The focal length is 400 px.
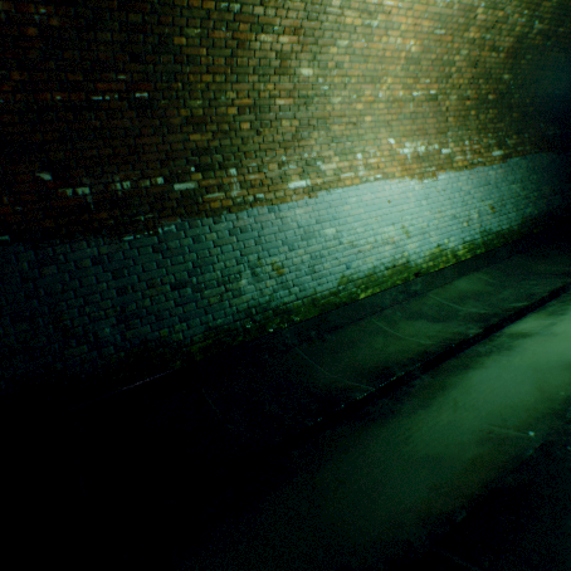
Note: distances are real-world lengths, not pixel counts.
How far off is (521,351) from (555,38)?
745cm

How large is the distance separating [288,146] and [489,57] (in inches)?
187

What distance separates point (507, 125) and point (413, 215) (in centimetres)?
372

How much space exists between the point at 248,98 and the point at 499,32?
5.17 m

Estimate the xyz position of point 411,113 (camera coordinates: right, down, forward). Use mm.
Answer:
(2149, -2925, 6603)

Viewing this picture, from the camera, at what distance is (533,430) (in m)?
2.79

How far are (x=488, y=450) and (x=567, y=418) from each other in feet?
2.07

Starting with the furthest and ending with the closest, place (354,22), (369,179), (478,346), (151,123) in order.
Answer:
1. (369,179)
2. (354,22)
3. (478,346)
4. (151,123)

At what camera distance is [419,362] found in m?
4.33

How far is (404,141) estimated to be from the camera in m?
6.58

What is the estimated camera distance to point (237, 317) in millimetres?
4901

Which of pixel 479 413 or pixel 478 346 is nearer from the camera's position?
pixel 479 413

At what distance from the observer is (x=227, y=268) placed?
16.0 ft

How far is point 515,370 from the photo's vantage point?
12.5ft

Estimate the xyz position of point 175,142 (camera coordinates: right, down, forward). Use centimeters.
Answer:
(-128, -167, 455)

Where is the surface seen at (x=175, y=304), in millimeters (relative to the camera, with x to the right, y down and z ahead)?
(-1229, 202, 4536)

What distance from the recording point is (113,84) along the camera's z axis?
4.03 meters

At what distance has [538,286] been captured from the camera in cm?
617

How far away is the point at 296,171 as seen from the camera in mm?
5456

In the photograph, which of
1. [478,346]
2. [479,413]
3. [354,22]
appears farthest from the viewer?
[354,22]

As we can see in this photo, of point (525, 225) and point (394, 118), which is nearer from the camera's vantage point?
point (394, 118)

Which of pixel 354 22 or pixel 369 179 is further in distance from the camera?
pixel 369 179

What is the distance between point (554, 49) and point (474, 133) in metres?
2.87
